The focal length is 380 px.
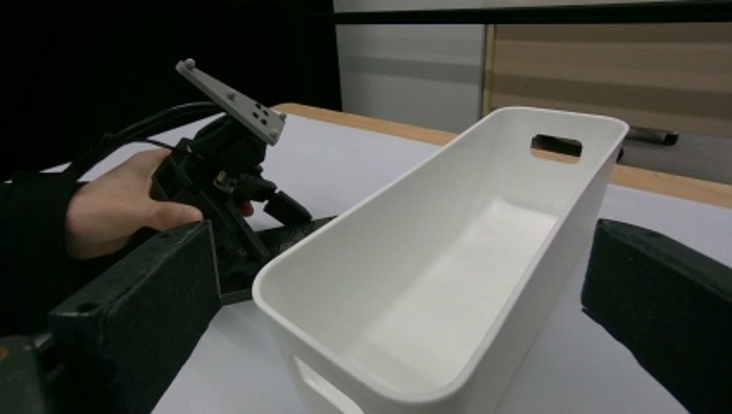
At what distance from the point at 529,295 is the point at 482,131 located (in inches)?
6.94

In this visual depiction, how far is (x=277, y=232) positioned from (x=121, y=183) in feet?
0.43

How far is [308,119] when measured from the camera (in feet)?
2.12

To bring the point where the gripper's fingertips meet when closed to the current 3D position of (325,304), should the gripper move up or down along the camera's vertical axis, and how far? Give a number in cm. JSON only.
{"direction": "down", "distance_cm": 4.8}

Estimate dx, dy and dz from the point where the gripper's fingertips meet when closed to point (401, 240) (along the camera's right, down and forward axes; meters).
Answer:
(0.015, 0.016, 0.139)

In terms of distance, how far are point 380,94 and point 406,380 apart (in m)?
1.72

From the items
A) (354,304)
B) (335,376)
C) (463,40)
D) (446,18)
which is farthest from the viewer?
(463,40)

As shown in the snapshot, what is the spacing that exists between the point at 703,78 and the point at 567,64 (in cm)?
37.0

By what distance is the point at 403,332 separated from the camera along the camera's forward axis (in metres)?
0.24

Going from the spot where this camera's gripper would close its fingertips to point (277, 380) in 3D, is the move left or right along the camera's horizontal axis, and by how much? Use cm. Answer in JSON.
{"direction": "left", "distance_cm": 6.2}

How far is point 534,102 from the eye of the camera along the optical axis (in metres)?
1.41

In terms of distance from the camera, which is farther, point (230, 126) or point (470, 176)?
point (470, 176)

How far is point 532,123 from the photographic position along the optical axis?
31.7cm

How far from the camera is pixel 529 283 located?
15.2 cm

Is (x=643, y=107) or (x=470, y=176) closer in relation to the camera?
(x=470, y=176)

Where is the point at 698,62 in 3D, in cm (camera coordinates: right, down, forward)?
(95.8, -41.3, 107.3)

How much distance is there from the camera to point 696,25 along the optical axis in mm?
1047

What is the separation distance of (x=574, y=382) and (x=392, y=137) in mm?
399

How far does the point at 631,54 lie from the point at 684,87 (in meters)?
0.18

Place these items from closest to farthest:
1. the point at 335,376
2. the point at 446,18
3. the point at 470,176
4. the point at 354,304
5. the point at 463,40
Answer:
1. the point at 335,376
2. the point at 354,304
3. the point at 470,176
4. the point at 446,18
5. the point at 463,40

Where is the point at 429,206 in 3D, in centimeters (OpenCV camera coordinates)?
(4.5, 0.0, 26.8)

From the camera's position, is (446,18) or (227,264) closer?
(227,264)

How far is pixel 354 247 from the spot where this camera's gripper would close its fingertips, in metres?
0.10

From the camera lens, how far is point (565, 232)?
19.2cm

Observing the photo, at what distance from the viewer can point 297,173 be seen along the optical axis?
18.48 inches

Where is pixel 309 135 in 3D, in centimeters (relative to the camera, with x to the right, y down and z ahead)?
(-8.6, -11.1, 58.4)

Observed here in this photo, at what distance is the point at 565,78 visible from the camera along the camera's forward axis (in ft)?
4.29
